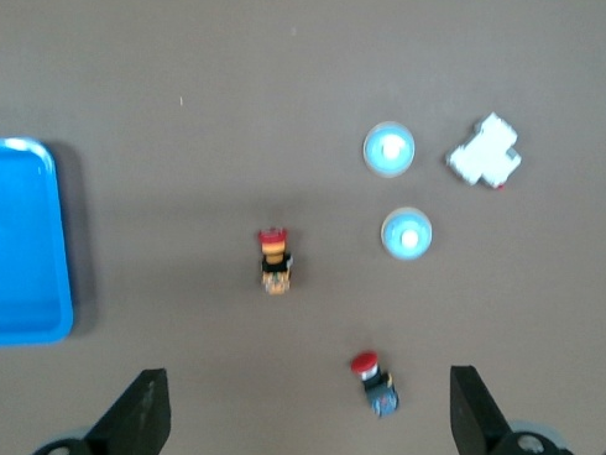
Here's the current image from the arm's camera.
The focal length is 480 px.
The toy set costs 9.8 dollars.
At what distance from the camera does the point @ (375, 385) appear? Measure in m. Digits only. 0.629
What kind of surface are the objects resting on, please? A plain, flat grey-brown surface.
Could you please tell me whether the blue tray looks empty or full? The visible part of the blue tray looks empty.
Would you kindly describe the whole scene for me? Several small objects are spread out in view of a gripper whose dark fingers show at the bottom edge. There are two round light-blue items, a white object, and two small colourful toy-like figures with red tops. Part of a blue tray is visible on the left.
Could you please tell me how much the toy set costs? The toy set costs 9.8 dollars.
